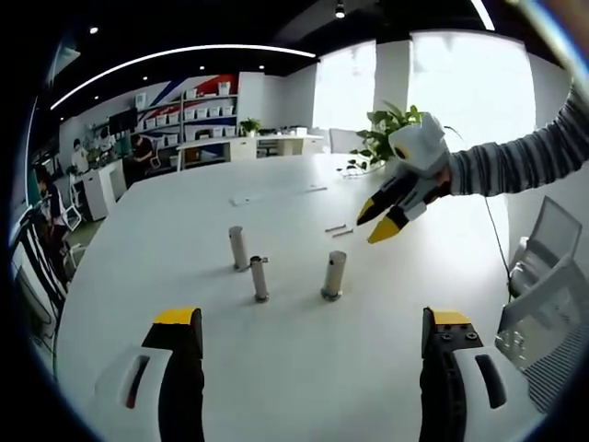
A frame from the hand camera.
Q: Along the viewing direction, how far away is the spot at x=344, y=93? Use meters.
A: 3.058 m
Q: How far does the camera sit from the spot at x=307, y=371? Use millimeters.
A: 149 mm
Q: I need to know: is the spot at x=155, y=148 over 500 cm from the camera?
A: no
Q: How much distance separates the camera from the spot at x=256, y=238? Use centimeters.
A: 34.8 cm
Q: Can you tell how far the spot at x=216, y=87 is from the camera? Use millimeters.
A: 3808 mm
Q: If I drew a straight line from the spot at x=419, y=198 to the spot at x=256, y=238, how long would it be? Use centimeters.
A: 27.9 cm
